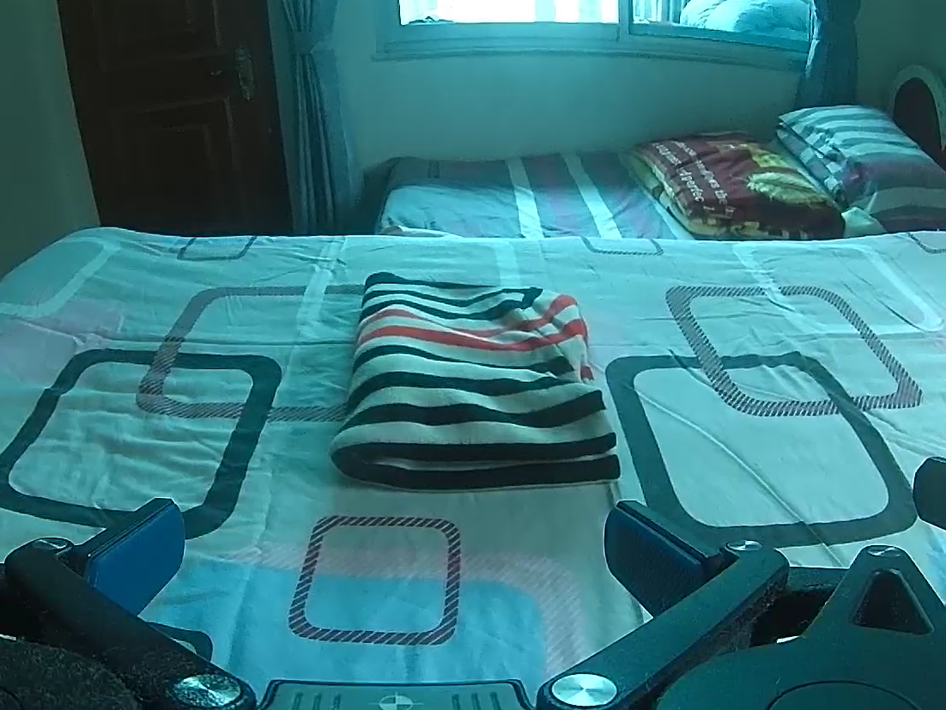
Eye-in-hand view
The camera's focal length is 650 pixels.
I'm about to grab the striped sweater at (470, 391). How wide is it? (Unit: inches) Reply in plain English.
I'd estimate 8.0 in.
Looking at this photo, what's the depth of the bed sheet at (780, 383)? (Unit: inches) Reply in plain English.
21.9 in, roughly.
